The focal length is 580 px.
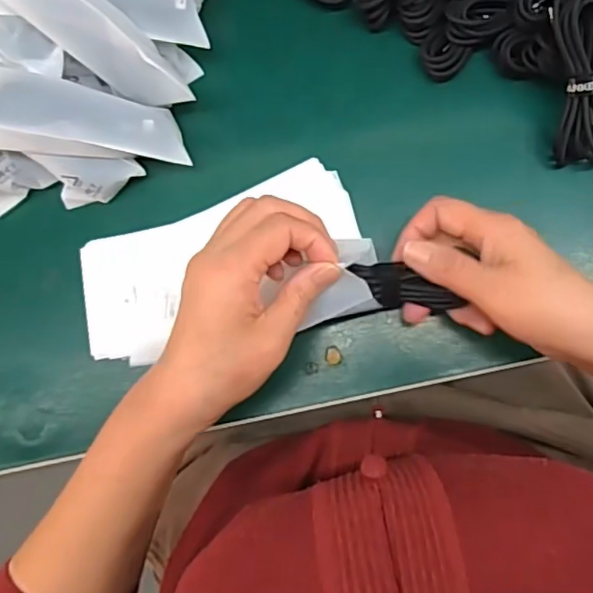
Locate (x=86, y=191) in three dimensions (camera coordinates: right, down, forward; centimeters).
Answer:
(-14.0, -7.4, 40.5)

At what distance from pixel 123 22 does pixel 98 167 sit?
0.099 m

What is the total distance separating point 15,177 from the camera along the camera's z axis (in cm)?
40.4

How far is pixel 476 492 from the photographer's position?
25.6 centimetres

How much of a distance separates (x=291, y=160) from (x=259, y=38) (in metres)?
0.098

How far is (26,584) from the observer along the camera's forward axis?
329mm

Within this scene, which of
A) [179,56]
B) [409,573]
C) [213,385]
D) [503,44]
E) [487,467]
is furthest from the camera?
[179,56]

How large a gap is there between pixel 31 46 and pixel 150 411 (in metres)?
0.238

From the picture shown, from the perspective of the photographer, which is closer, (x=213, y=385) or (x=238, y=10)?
(x=213, y=385)

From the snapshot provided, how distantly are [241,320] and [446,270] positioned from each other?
11.3cm

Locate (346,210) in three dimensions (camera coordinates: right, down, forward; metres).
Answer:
(0.035, -0.060, 0.388)

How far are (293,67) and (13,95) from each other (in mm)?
182

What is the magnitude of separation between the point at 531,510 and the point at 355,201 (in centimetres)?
23.7

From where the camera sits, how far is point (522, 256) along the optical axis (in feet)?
0.971

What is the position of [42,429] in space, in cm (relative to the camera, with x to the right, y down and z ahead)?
(-16.0, 8.1, 41.5)

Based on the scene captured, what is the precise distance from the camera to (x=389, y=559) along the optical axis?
9.37 inches

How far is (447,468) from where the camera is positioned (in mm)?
276

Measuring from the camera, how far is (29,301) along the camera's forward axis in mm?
416

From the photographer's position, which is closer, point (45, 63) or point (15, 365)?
point (45, 63)

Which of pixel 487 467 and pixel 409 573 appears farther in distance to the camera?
pixel 487 467

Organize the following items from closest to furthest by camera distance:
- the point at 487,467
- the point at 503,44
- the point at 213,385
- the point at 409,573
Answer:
the point at 409,573
the point at 487,467
the point at 213,385
the point at 503,44

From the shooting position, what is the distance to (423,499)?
25.8 cm

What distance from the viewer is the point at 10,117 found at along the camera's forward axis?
0.368 metres
